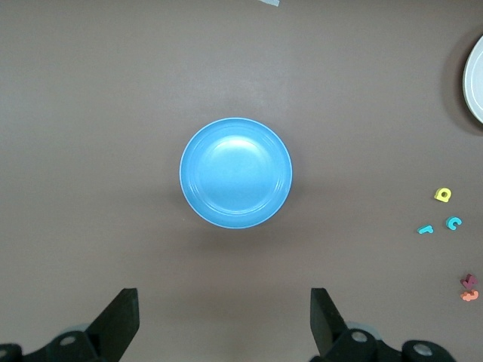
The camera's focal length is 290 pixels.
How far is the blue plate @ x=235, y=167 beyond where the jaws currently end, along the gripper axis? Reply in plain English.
Something like 37.2 cm.
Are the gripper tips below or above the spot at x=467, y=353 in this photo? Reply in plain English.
The gripper tips appear above the spot at x=467, y=353 in the photo.
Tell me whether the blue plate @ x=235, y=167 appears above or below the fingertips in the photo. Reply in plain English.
In the photo, the blue plate @ x=235, y=167 is above the fingertips.
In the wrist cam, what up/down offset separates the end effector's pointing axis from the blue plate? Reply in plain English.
6.0 cm up in the wrist view.
